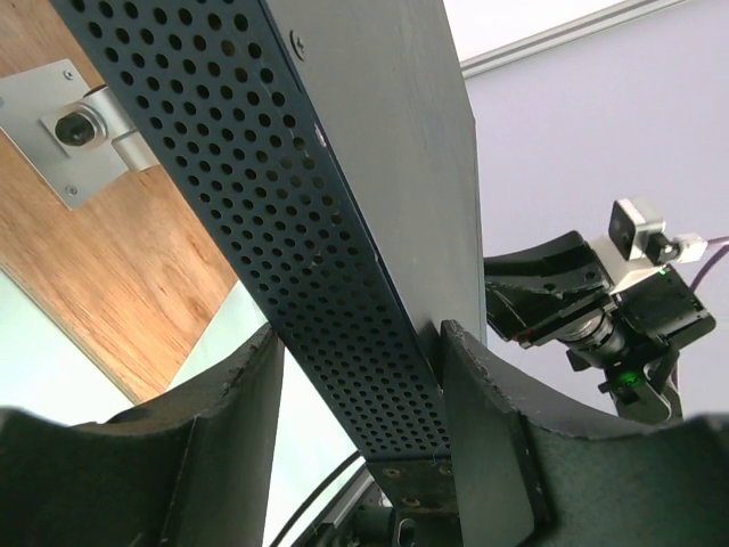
> What's the z-distance of pixel column 108, row 136 from the camera (centimetres)? Digits only.
34.3
> How far off is pixel column 452, row 231 from pixel column 108, row 136 (centimetres)? Digits only.
28.6
> Okay, pixel column 439, row 527 versus pixel column 669, row 357: which one's closer to the camera?
pixel column 439, row 527
> Of pixel column 256, row 340 and pixel column 452, row 231, which has the smaller depth?
pixel column 256, row 340
> Give me the direct distance from pixel column 439, row 527 to pixel column 669, row 357. Answer in centimetres. Digits only.
30.5
> Pixel column 123, row 31 is how far from the camera (centimetres)? Digits only.
8.9
> What depth would a depth sensor at the camera report for pixel column 257, row 292 (centimetres)? Digits only.
12.8
